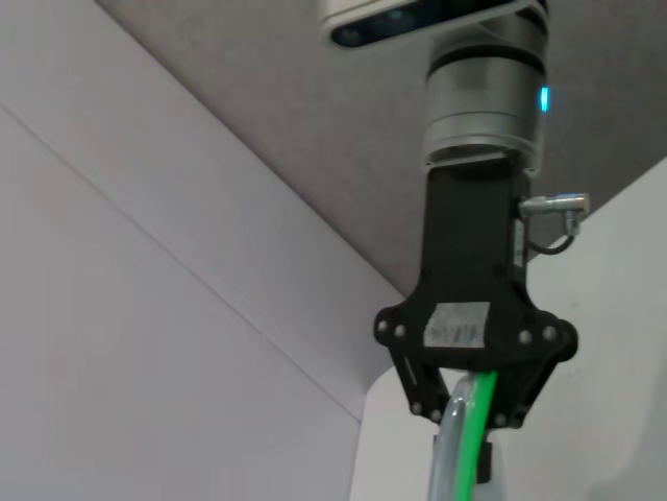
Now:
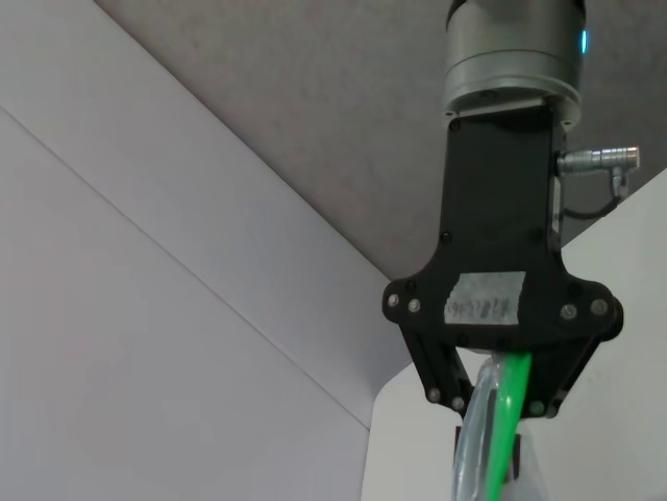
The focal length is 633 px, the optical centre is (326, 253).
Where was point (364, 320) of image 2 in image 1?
[357, 317]
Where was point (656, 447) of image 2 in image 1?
[630, 445]
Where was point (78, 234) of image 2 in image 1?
[78, 233]
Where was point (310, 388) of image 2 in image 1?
[303, 384]
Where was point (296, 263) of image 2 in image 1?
[291, 261]
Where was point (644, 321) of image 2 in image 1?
[623, 324]
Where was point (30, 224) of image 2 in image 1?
[32, 224]
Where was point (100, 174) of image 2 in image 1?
[100, 174]
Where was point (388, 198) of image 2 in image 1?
[382, 197]
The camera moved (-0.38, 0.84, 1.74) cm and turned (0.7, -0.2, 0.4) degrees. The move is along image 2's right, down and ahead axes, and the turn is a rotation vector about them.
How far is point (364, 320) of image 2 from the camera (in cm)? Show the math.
In image 1: (357, 317)
Lens distortion: small
Corrected for the turn = (357, 317) rotated by (-0.7, 0.2, -0.4) degrees = (360, 325)
Disparity in y = 325 - 320 = 5 px, too small to triangulate
Estimated depth ≈ 89.8 cm
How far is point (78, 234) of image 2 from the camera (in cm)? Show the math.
In image 1: (78, 233)
Lens distortion: small
Corrected for the turn = (78, 233) rotated by (-0.7, 0.2, -0.4) degrees = (81, 242)
Disparity in y = 242 - 234 = 8 px, too small to triangulate
Estimated depth ≈ 60.9 cm
